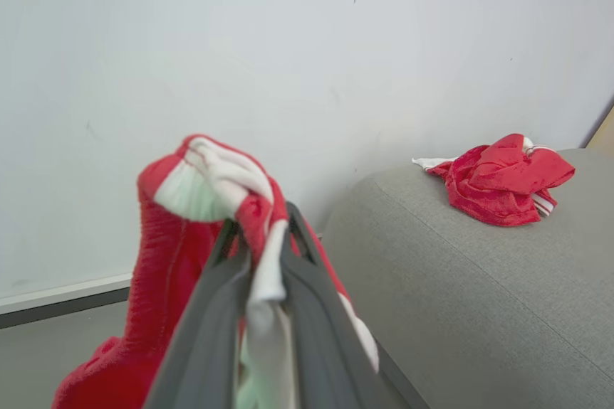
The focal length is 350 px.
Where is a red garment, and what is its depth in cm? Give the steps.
Position in the image: (503, 173)
Endpoints: (456, 207), (562, 158)
Apparent size = √((562 − 456)² + (207 − 158)²) = 117 px
Actual size ≈ 18.8 cm
Depth = focal length × actual size / apparent size = 350 × 18.8 / 117 = 56.2 cm
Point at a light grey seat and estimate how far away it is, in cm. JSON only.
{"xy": [538, 321], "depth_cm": 41.5}
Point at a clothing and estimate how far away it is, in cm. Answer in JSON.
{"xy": [206, 186], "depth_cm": 9.1}
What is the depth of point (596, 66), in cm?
109.1
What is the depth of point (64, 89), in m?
0.453
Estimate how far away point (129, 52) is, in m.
0.466
